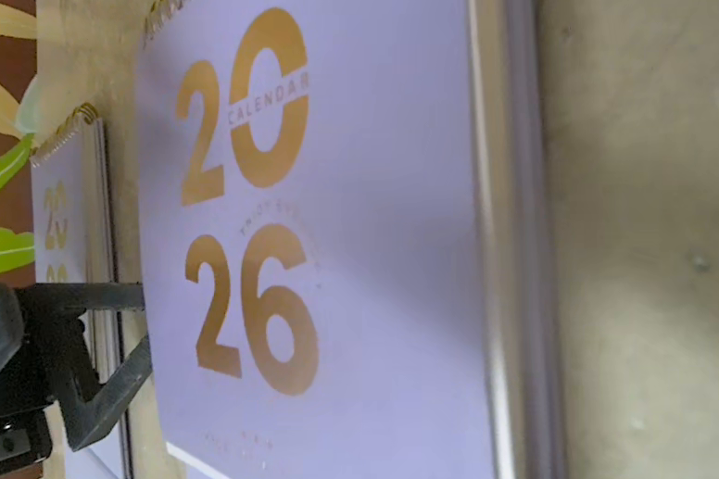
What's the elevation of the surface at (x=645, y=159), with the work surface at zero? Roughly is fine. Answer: roughly 0 mm
